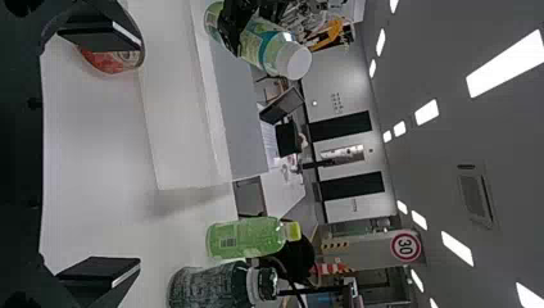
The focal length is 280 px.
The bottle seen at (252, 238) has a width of 62 mm.
